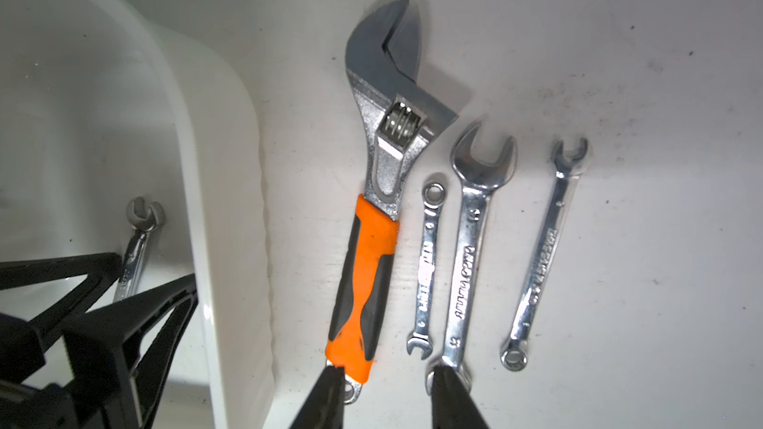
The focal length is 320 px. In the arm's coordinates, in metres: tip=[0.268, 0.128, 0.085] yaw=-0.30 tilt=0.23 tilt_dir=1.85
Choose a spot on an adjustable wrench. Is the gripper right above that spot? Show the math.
Adjustable wrench: at (405, 117)
Spot straight below the gripper: (401, 262)
Gap right in the image ≈ 0.002 m
Gap up in the image ≈ 0.071 m
Image right, in the arm's axes = (cos(yaw), sin(yaw)) = (cos(-0.30), sin(-0.30)) = (0.955, -0.296)
Image up, in the arm's axes = (-sin(yaw), cos(yaw)) = (0.296, 0.955)
Move = gap right × image right + gap up × image up = 0.002 × (0.955, -0.296) + 0.071 × (0.296, 0.955) = (0.023, 0.067) m
New position = tip + move = (0.268, 0.128) + (0.023, 0.067) = (0.291, 0.195) m
Length of the move = √(0.023² + 0.067²) = 0.071 m
Lined up (within 0.02 m)? 0.071 ≥ 0.02, so no
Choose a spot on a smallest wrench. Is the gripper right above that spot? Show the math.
Smallest wrench: at (434, 191)
Spot straight below the gripper: (401, 262)
Gap right in the image ≈ 0.016 m
Gap up in the image ≈ 0.037 m
Image right, in the arm's axes = (cos(yaw), sin(yaw)) = (cos(-0.30), sin(-0.30)) = (0.955, -0.296)
Image up, in the arm's axes = (-sin(yaw), cos(yaw)) = (0.296, 0.955)
Move = gap right × image right + gap up × image up = 0.016 × (0.955, -0.296) + 0.037 × (0.296, 0.955) = (0.026, 0.031) m
New position = tip + move = (0.268, 0.128) + (0.026, 0.031) = (0.294, 0.159) m
Length of the move = √(0.026² + 0.031²) = 0.040 m
Lined up (within 0.02 m)? 0.040 ≥ 0.02, so no
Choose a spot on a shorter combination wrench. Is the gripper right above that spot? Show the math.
Shorter combination wrench: at (145, 215)
Spot straight below the gripper: (401, 262)
Gap right in the image ≈ -0.145 m
Gap up in the image ≈ 0.020 m
Image right, in the arm's axes = (cos(yaw), sin(yaw)) = (cos(-0.30), sin(-0.30)) = (0.955, -0.296)
Image up, in the arm's axes = (-sin(yaw), cos(yaw)) = (0.296, 0.955)
Move = gap right × image right + gap up × image up = -0.145 × (0.955, -0.296) + 0.020 × (0.296, 0.955) = (-0.133, 0.062) m
New position = tip + move = (0.268, 0.128) + (-0.133, 0.062) = (0.135, 0.190) m
Length of the move = √((-0.133)² + 0.062²) = 0.147 m
Lined up (within 0.02 m)? 0.147 ≥ 0.02, so no
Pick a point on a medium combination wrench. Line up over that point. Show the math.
Medium combination wrench: at (569, 162)
Spot straight below the gripper: (401, 262)
Gap right in the image ≈ 0.077 m
Gap up in the image ≈ 0.052 m
Image right, in the arm's axes = (cos(yaw), sin(yaw)) = (cos(-0.30), sin(-0.30)) = (0.955, -0.296)
Image up, in the arm's axes = (-sin(yaw), cos(yaw)) = (0.296, 0.955)
Move = gap right × image right + gap up × image up = 0.077 × (0.955, -0.296) + 0.052 × (0.296, 0.955) = (0.089, 0.027) m
New position = tip + move = (0.268, 0.128) + (0.089, 0.027) = (0.357, 0.155) m
Length of the move = √(0.089² + 0.027²) = 0.093 m
Already lined up (within 0.02 m)? 0.093 ≥ 0.02, so no
